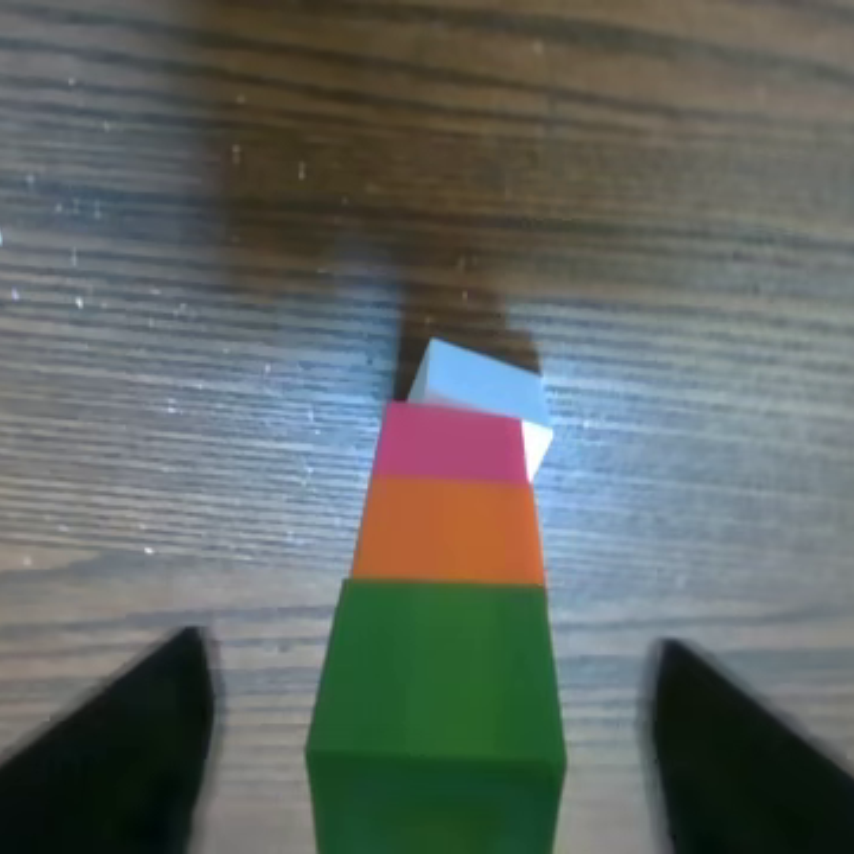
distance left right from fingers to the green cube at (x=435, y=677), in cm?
0.1 to the right

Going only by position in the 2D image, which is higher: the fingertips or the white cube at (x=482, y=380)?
the white cube at (x=482, y=380)

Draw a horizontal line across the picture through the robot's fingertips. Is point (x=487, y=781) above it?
no

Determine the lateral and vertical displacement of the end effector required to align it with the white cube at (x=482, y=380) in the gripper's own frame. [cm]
1.0 to the right, 0.9 up

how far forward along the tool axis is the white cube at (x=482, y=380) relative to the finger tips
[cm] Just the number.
7.1

